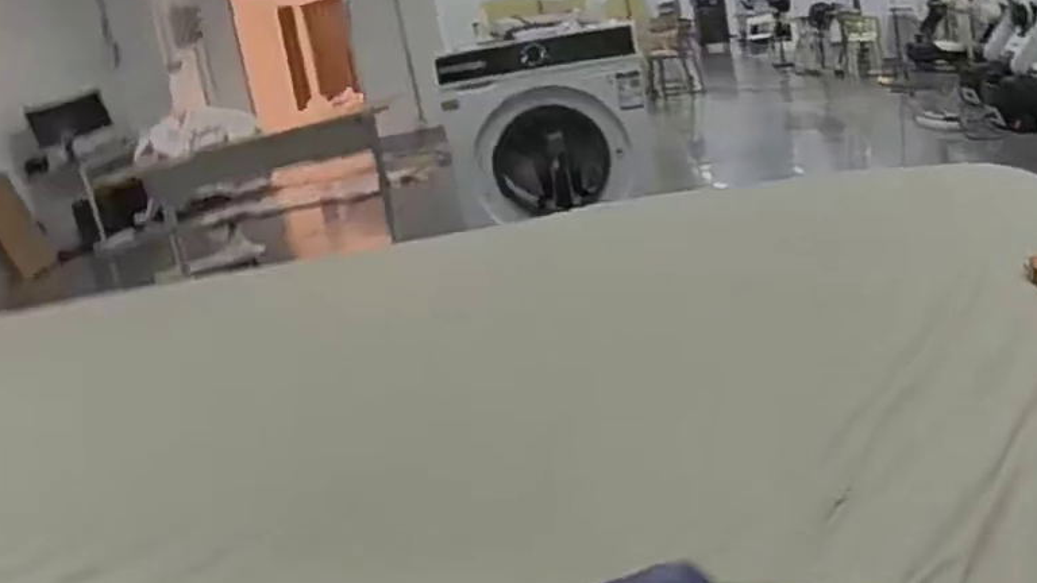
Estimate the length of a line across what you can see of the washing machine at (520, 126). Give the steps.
Actual size: about 58.6 cm
Opposite edges: (449, 140), (646, 104)
Size in the image = sqrt((646 - 449)^2 + (140 - 104)^2) = 200 px
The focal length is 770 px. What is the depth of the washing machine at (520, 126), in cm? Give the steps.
Distance = focal length * actual size / size in the image = 770 * 58.6 / 200 = 225.6 cm
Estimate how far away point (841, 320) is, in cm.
62.9
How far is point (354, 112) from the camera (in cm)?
214.7
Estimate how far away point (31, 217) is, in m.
5.07
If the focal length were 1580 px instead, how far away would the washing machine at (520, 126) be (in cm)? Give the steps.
Distance = focal length * actual size / size in the image = 1580 * 58.6 / 200 = 462.9 cm
